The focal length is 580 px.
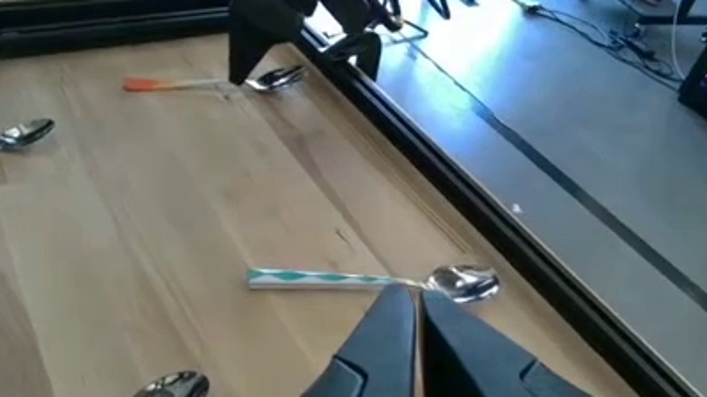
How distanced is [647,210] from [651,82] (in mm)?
1125

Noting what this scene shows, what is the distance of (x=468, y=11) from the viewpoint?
3194 millimetres

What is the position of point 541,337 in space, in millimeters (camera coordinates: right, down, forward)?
(134, 99, 404)

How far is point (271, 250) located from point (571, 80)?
267.5 cm

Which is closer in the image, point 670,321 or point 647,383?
point 647,383

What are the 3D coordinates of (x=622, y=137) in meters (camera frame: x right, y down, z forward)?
(1.165, -0.264, 2.451)

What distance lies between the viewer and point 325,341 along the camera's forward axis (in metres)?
0.373

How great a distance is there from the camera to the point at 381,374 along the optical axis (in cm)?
6.9

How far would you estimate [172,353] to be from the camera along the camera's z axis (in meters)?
0.348

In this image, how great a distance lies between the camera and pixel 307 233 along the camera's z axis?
1.453ft

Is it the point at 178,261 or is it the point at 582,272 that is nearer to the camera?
the point at 178,261

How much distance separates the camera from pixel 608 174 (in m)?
2.223

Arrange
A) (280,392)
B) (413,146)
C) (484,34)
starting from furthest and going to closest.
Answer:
(484,34), (413,146), (280,392)

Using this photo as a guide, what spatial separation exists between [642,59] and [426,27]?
1215 millimetres

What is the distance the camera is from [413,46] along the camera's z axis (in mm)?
2750

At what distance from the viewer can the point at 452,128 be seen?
227.9 centimetres

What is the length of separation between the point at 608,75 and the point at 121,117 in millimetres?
2874

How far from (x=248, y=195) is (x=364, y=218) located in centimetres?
9.3

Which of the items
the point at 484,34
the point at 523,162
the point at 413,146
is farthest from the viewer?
the point at 484,34

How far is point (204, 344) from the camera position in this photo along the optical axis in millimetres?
356

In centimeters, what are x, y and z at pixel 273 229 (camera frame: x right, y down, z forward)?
(-6.0, 2.4, 43.9)

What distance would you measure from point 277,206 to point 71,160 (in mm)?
164

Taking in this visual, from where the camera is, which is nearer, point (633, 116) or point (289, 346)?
point (289, 346)
